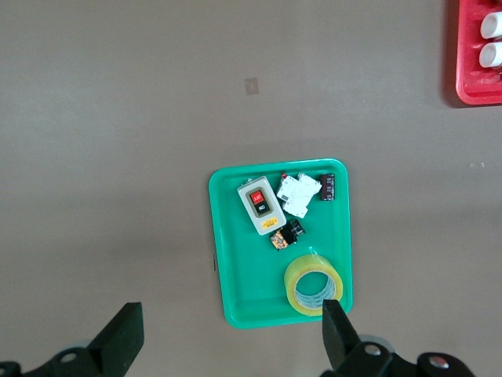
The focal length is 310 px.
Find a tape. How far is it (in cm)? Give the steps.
Pixel: (306, 304)
Opposite edges: (289, 301), (333, 268)
Apparent size = sqrt((333 - 289)^2 + (301 - 268)^2) = 55 px
Physical size: about 10.8 cm
Distance = focal length * physical size / apparent size = 310 * 10.8 / 55 = 60.9 cm
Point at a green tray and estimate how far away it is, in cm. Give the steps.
Pixel: (252, 267)
Opposite edges: (216, 250), (349, 237)
Apparent size = sqrt((349 - 216)^2 + (250 - 237)^2) = 134 px
Physical size: about 27.0 cm
Distance = focal length * physical size / apparent size = 310 * 27.0 / 134 = 62.5 cm
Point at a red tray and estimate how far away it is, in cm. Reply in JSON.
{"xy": [478, 82], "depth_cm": 57.5}
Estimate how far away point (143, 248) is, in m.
0.62
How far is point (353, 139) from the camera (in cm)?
59.2
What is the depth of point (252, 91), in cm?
57.1
